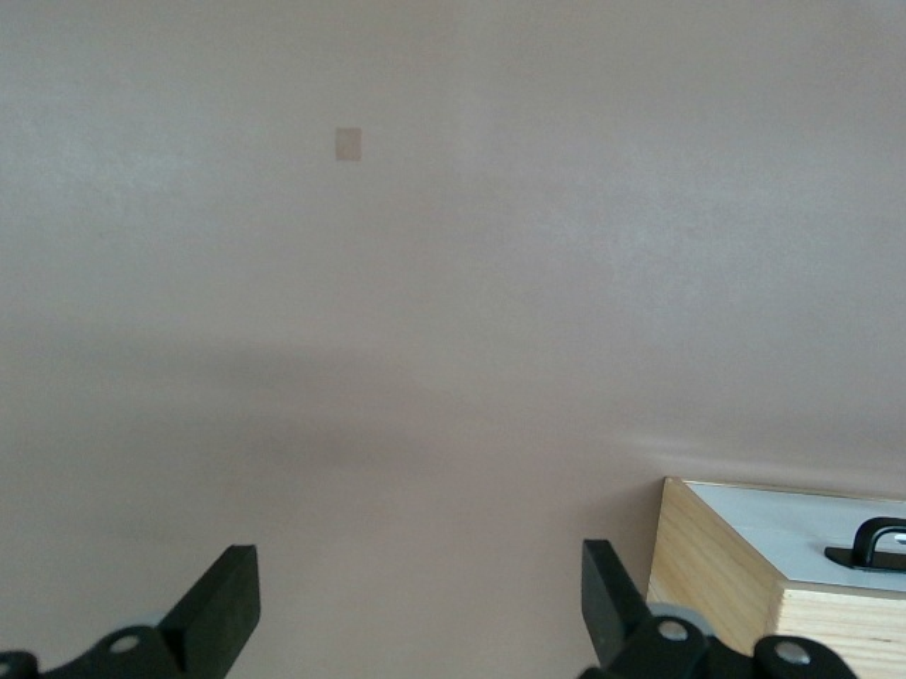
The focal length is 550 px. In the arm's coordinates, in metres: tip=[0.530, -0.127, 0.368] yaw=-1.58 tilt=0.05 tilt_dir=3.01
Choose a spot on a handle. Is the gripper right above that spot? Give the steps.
Handle: at (867, 541)
Spot straight below the gripper: (449, 356)
Gap right in the picture ≈ 0.303 m
Gap up in the picture ≈ -0.115 m
Picture right, in the arm's axes = (cos(yaw), sin(yaw)) = (cos(-1.58), sin(-1.58)) = (-0.009, -1.000)
Picture up, in the arm's axes = (-sin(yaw), cos(yaw)) = (1.000, -0.009)
Move = gap right * picture right + gap up * picture up = 0.303 * (-0.009, -1.000) + (-0.115) * (1.000, -0.009) = (-0.118, -0.302) m
Goal = tip + move = (0.530, -0.127) + (-0.118, -0.302) = (0.412, -0.429) m
Length of the move = sqrt((-0.118)^2 + (-0.302)^2) = 0.324 m
Lined up (within 0.02 m)? 0.324 >= 0.02, so no
